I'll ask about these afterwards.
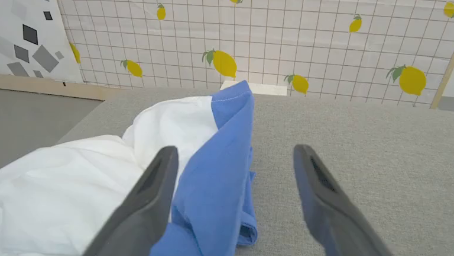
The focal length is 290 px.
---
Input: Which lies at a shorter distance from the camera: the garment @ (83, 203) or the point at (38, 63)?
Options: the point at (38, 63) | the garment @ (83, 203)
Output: the garment @ (83, 203)
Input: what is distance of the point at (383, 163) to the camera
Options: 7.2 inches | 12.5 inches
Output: 12.5 inches
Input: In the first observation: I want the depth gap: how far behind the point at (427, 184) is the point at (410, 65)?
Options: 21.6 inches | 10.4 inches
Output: 21.6 inches
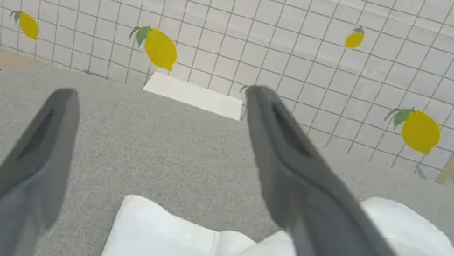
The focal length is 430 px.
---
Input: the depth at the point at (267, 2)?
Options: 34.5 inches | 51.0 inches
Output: 34.5 inches
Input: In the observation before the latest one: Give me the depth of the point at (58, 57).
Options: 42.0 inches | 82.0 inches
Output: 42.0 inches
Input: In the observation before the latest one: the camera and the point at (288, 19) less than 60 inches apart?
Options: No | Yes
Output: Yes
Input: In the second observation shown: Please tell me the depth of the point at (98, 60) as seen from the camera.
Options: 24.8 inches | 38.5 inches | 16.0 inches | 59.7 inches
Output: 38.5 inches
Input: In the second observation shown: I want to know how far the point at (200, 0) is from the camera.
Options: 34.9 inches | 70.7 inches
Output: 34.9 inches
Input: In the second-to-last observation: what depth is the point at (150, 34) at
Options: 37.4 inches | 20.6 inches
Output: 37.4 inches
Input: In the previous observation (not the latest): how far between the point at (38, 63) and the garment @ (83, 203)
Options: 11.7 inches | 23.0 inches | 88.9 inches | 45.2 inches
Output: 45.2 inches
